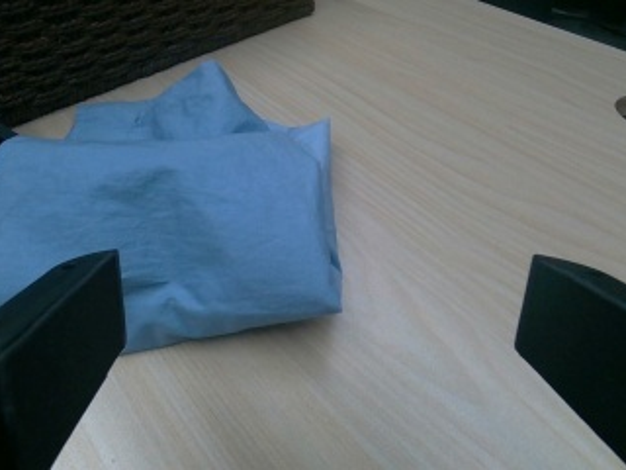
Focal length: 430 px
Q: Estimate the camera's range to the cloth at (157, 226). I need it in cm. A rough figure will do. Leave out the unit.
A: 18
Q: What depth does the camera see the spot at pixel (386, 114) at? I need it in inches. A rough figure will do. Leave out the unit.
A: 12
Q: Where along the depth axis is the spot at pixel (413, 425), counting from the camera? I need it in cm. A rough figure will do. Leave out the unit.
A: 18
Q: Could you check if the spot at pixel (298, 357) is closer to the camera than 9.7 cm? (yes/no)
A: no
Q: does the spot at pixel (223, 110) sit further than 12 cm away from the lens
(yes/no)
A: yes
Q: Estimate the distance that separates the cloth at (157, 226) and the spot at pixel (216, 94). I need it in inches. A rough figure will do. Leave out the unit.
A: 4
